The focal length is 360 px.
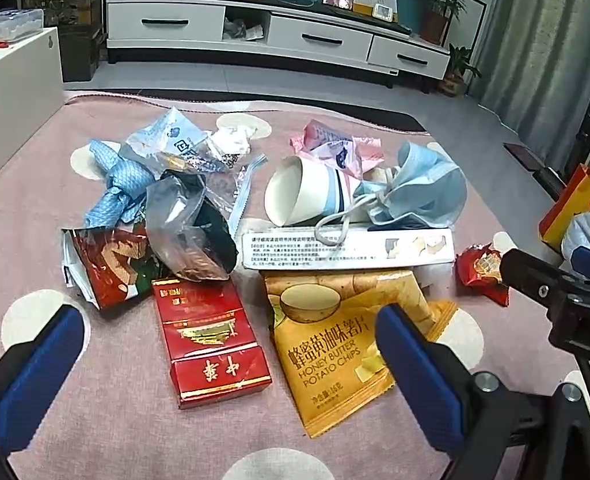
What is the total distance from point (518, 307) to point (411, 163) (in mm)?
247

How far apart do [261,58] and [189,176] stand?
5.920 feet

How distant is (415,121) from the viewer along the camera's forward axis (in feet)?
1.961

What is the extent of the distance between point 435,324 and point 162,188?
20.2cm

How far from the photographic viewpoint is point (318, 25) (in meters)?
1.641

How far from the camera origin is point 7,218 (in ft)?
0.807

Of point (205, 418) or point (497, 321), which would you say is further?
point (497, 321)

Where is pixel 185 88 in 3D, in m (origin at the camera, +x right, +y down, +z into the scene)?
(-0.484, -0.688, 1.445)

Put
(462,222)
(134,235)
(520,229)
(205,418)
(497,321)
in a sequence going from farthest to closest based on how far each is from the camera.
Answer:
(520,229)
(462,222)
(497,321)
(134,235)
(205,418)

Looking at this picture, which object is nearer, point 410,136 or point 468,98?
point 410,136

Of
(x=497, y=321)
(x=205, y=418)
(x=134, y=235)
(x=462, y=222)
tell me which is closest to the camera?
(x=205, y=418)

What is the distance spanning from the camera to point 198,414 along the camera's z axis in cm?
19.5

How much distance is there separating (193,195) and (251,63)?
1.821 meters

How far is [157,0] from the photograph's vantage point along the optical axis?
133.6cm

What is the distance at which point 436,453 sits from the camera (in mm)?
207

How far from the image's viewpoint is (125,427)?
17.4 centimetres

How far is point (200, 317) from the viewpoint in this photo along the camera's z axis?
0.218 metres

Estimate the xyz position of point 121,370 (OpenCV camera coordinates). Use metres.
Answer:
(-0.108, 0.087, 0.198)

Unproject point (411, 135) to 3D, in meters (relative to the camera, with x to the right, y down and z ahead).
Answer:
(0.199, -0.166, 0.548)

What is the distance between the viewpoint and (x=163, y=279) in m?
0.228

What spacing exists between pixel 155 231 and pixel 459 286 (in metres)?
0.286

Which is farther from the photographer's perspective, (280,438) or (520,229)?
(520,229)

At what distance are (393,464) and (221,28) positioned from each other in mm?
1856
